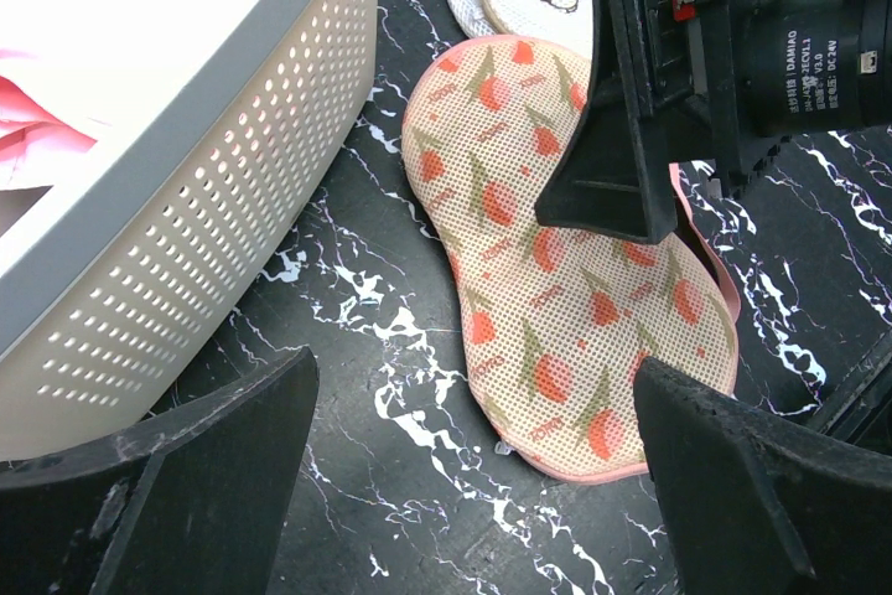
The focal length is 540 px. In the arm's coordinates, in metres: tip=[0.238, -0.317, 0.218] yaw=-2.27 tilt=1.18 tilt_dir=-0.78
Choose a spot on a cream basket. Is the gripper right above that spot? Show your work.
Cream basket: at (112, 279)
Going straight down, the gripper lands at: (418, 426)
Gap right in the picture ≈ -0.129 m
Gap up in the picture ≈ 0.042 m
Picture right, in the arm's axes = (cos(yaw), sin(yaw)) = (cos(-2.27), sin(-2.27)) = (-0.644, -0.765)
Picture up, in the arm's axes = (-sin(yaw), cos(yaw)) = (0.765, -0.644)
Move = gap right · picture right + gap up · picture up = -0.129 · (-0.644, -0.765) + 0.042 · (0.765, -0.644) = (0.115, 0.072) m
New position = tip + move = (0.238, -0.317) + (0.115, 0.072) = (0.353, -0.245) m
Distance to move = √(0.115² + 0.072²) = 0.136 m
Lined up (within 0.02 m)? 0.136 ≥ 0.02, so no
